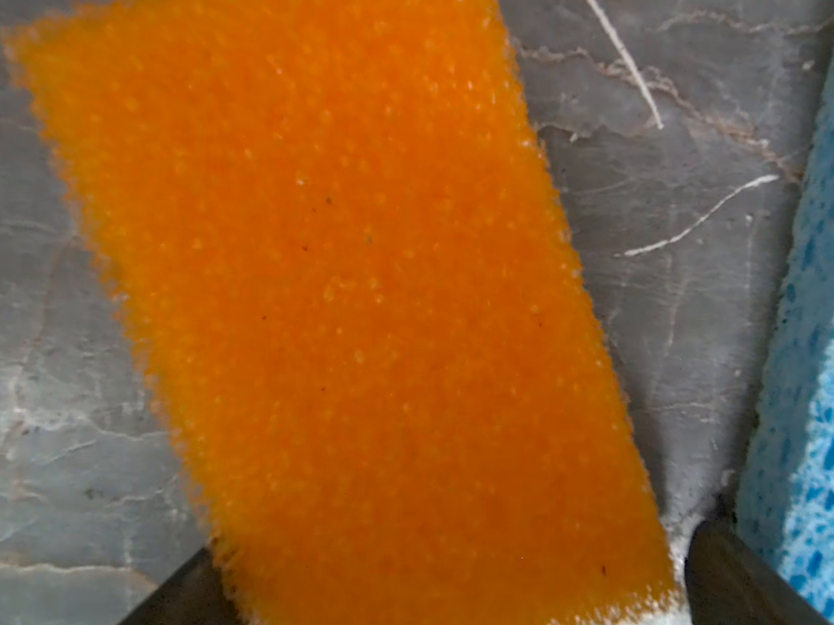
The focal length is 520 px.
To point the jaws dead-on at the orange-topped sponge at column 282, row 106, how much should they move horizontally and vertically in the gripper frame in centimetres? left: 2.7, then up: 7.4
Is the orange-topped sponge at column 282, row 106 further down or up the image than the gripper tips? up
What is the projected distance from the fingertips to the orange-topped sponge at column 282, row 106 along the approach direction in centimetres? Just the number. 1.8
